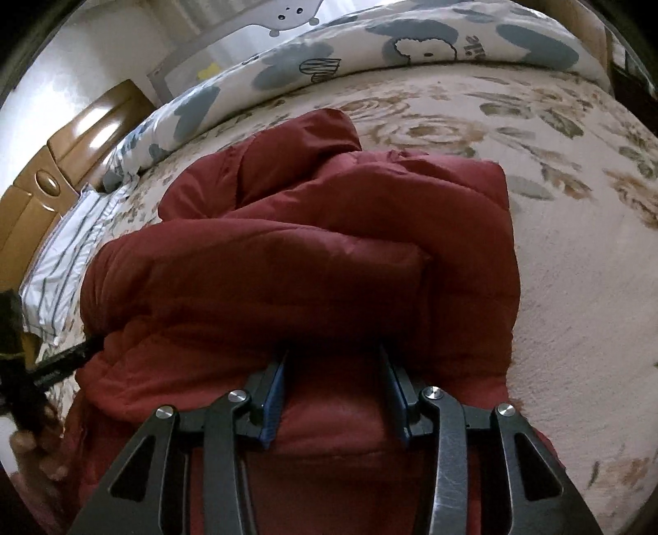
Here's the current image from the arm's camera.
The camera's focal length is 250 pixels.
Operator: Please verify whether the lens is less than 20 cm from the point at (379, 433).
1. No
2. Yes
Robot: 2
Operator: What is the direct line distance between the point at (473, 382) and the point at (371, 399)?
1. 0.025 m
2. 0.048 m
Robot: 2
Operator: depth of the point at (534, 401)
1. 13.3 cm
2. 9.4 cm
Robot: 2
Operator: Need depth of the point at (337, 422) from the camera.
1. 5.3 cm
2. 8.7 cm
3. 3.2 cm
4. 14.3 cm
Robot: 2
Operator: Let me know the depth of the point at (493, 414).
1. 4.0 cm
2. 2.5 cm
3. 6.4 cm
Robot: 3
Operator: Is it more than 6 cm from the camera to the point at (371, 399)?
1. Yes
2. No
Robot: 1
